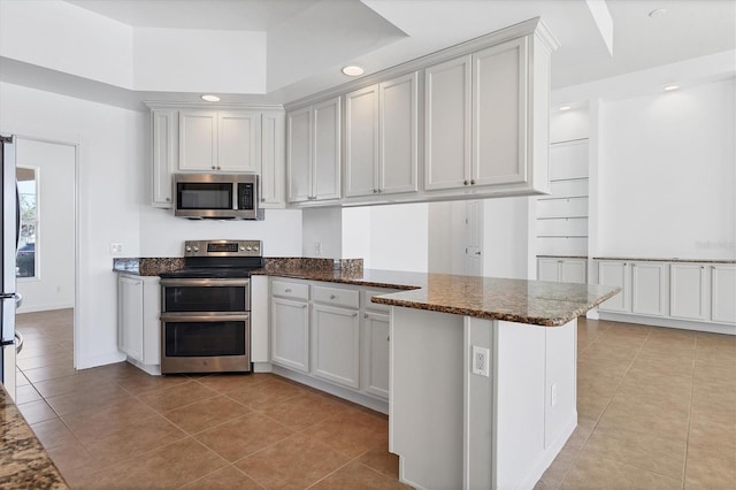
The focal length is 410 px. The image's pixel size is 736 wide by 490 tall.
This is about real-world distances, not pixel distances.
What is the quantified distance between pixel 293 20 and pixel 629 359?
4315 millimetres

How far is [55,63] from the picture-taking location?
3.13m

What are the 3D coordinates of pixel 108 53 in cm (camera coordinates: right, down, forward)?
(-216, -160, 342)

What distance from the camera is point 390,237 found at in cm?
402

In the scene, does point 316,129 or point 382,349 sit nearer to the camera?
point 382,349

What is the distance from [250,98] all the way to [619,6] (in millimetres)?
3362

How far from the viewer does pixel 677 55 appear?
15.4 feet

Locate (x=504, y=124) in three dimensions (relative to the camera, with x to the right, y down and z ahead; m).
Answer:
(0.85, -0.75, 2.56)

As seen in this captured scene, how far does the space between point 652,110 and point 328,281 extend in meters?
5.19

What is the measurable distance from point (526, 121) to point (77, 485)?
10.0 ft

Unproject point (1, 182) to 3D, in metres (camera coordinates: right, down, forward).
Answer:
(-1.81, -0.31, 2.03)

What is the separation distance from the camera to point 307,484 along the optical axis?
198 centimetres

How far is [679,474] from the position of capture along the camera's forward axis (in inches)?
80.6

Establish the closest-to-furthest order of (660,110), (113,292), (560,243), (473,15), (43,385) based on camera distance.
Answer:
(473,15) → (43,385) → (113,292) → (660,110) → (560,243)

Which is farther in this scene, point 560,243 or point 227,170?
point 560,243

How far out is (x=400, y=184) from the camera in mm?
3068

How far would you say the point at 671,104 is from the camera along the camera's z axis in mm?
5344

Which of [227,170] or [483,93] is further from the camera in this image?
[227,170]

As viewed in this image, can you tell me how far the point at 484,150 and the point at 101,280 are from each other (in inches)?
145

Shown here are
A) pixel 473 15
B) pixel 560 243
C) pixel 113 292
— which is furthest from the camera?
pixel 560 243

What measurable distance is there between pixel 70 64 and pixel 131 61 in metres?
0.48

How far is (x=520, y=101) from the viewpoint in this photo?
2.49 m

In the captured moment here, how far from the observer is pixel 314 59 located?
3205mm
